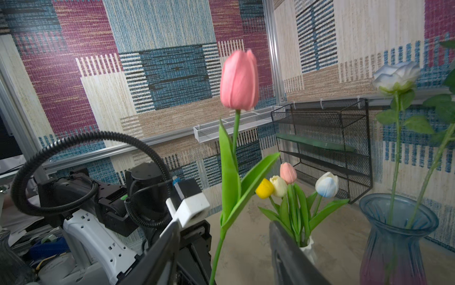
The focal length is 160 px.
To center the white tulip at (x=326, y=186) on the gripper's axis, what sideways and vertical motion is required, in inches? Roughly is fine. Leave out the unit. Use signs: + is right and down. [7, 4]
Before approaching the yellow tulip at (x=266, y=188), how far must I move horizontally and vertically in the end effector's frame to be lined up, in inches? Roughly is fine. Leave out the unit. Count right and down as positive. [3, 5]
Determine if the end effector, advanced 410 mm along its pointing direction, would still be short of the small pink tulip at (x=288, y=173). No
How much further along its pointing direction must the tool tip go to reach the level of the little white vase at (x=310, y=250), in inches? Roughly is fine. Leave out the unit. 5
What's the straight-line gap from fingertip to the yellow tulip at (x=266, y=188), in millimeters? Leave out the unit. 233
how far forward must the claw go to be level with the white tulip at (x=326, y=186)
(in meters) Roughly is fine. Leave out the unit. 0.16
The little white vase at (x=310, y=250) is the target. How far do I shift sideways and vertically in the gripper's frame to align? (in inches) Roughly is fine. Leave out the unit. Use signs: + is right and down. [7, 9]
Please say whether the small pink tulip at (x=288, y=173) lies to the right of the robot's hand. Yes
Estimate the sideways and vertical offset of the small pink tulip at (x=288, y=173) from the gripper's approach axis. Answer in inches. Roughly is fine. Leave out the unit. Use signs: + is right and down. [5, 4]
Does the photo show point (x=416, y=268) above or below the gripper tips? Below
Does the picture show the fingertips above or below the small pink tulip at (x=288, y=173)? Below
